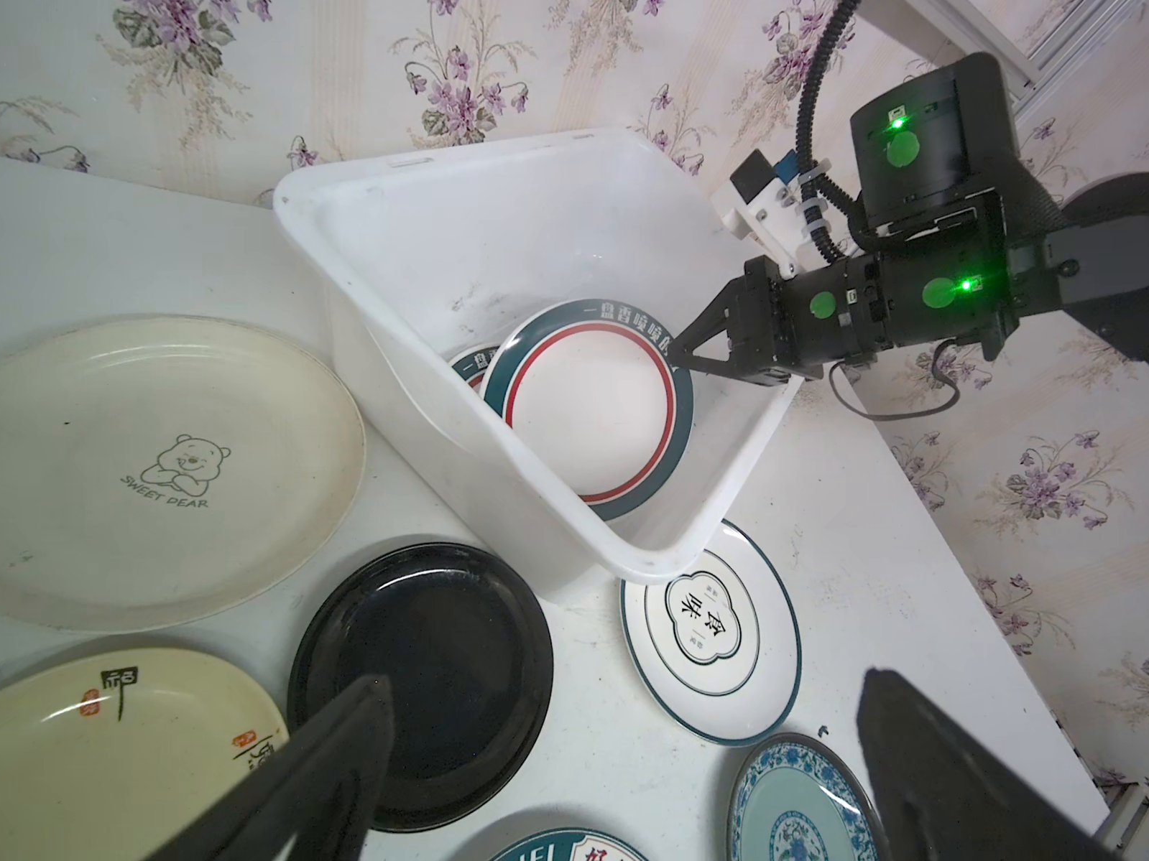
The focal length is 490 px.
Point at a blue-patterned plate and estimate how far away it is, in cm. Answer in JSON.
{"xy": [804, 815], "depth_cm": 36.8}
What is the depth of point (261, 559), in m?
0.302
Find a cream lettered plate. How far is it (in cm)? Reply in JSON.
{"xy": [100, 752], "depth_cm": 22.9}
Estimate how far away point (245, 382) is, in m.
0.353
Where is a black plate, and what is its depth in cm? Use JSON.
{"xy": [435, 617], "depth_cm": 32.0}
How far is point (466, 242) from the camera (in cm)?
42.6
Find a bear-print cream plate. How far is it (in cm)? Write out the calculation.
Pixel: (157, 447)
Opposite edges: (157, 318), (157, 627)
Apparent span = 627 − 318 = 309 px
Actual span ≈ 19.1 cm
Distance = focal length × actual span / apparent span = 490 × 19.1 / 309 = 30.3 cm
